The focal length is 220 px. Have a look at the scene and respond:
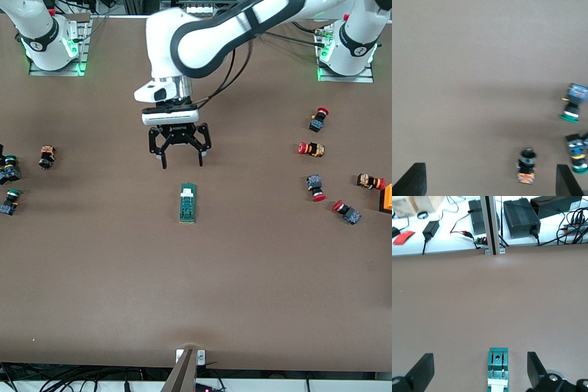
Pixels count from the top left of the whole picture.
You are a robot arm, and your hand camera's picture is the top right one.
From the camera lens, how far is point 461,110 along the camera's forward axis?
0.52 m

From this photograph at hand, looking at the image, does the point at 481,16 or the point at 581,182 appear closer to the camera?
the point at 481,16

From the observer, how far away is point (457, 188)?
0.56m

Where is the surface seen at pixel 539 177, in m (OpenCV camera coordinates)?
(0.115, 0.186, 0.518)

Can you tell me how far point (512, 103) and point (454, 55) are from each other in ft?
0.55

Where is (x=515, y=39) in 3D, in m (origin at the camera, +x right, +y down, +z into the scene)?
(0.055, -0.124, 0.465)

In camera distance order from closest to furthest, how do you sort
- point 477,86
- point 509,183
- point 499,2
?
point 499,2, point 477,86, point 509,183

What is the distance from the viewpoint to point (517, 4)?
17.74 inches

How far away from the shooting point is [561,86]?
468 millimetres

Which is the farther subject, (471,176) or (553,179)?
(471,176)

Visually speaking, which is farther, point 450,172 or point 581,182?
point 450,172

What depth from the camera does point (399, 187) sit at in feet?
0.41

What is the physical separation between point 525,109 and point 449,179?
258 mm

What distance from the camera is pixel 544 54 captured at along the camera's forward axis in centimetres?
46.1

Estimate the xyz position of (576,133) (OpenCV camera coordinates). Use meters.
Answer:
(0.191, 0.079, 0.480)

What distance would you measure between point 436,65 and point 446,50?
1.64 inches

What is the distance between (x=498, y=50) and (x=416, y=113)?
24.4 centimetres

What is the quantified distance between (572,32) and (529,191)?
37.7cm

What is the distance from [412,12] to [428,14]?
38mm

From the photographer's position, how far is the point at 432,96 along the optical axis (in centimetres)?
52.3

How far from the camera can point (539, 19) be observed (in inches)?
17.65

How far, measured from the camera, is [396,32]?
1.667ft

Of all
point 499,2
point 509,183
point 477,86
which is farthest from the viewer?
point 509,183
